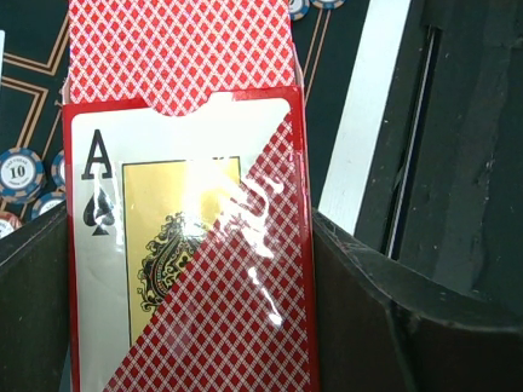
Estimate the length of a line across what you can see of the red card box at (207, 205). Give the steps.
Real size ≈ 6.4 cm
Edges: (68, 210), (308, 202)
Size in the image = √((308 - 68)² + (210 - 202)²) = 240 px
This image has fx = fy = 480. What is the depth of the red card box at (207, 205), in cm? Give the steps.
Depth = focal length × real size / size in the image = 480 × 6.4 / 240 = 12.8 cm
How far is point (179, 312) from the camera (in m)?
0.12
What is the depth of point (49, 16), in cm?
41.8
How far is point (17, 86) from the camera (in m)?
0.41
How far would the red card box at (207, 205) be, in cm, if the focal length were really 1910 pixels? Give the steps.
Depth = focal length × real size / size in the image = 1910 × 6.4 / 240 = 50.9 cm
